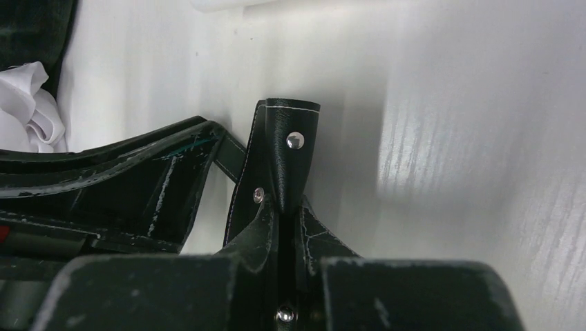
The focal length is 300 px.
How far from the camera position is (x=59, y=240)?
0.13 m

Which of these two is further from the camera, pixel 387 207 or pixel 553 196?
pixel 387 207

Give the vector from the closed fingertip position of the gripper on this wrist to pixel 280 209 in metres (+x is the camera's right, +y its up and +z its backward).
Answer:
(-0.003, 0.000, 0.032)

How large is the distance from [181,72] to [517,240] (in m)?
0.23

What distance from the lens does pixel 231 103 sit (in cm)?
20.1

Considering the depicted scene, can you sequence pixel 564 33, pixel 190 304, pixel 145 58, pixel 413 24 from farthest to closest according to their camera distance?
pixel 145 58
pixel 413 24
pixel 564 33
pixel 190 304

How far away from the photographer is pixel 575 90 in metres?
0.10

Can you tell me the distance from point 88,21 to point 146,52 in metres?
0.14

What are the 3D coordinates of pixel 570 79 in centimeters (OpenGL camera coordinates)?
(9.3, 2.9, -9.8)

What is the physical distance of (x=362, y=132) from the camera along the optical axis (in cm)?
14.4

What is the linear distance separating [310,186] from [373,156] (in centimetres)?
4.0

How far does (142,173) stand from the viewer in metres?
0.16

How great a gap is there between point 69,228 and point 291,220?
103 millimetres

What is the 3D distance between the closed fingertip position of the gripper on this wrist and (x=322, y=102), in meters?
0.05

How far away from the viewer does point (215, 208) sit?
219 millimetres

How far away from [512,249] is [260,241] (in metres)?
0.10

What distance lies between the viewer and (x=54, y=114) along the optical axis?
1.313 feet

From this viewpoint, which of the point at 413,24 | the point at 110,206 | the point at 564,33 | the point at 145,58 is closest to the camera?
the point at 564,33

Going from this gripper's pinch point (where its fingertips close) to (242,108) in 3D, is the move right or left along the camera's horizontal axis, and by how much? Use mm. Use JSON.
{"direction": "left", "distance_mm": 30}

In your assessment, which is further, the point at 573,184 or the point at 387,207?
the point at 387,207

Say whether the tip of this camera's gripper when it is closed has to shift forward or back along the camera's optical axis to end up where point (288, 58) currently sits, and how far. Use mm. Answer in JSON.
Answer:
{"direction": "forward", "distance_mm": 19}

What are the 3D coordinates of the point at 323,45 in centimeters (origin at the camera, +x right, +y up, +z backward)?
(1.7, 6.3, -15.5)

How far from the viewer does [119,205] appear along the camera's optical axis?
0.15 m

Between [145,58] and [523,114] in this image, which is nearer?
[523,114]

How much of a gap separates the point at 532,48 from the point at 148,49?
27.0 centimetres

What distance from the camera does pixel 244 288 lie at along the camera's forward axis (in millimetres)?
41

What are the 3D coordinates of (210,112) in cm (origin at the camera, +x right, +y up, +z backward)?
(-5.8, 3.9, -21.5)
